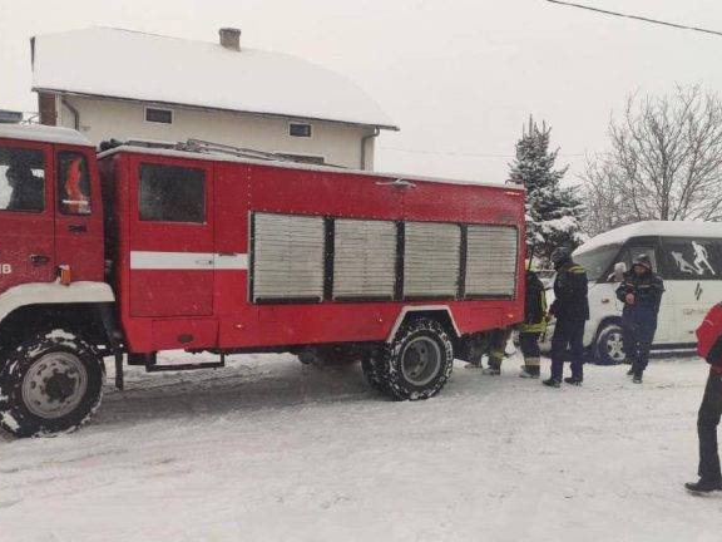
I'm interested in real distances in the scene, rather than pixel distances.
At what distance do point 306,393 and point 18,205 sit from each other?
164 inches

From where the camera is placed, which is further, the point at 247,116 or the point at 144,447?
the point at 247,116

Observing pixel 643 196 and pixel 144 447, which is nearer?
pixel 144 447

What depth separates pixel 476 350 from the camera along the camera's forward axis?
9161 millimetres

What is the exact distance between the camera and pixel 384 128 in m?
24.9

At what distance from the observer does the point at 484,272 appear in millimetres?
8762

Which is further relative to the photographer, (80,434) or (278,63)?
(278,63)

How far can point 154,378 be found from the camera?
9295 mm

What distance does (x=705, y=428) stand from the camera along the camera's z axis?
504 centimetres

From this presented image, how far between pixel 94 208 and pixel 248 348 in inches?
86.3

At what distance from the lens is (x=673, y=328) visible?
479 inches

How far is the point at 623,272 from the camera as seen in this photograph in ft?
38.6

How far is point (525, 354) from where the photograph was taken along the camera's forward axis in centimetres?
995

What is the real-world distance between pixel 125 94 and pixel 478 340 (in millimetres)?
16455

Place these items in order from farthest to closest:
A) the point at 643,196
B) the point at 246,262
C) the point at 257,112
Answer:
1. the point at 643,196
2. the point at 257,112
3. the point at 246,262

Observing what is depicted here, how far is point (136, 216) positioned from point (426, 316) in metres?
3.80

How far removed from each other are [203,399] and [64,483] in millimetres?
3101

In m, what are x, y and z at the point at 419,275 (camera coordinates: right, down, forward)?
(0.74, 0.06, 8.24)

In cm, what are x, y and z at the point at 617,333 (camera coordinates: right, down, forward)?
(461, 112, 1175)

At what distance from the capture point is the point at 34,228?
631cm

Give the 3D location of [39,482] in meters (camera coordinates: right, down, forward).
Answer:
(-2.52, 1.66, 5.13)

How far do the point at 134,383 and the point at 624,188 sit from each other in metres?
24.3

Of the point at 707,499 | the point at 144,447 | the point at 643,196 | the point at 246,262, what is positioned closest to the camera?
the point at 707,499
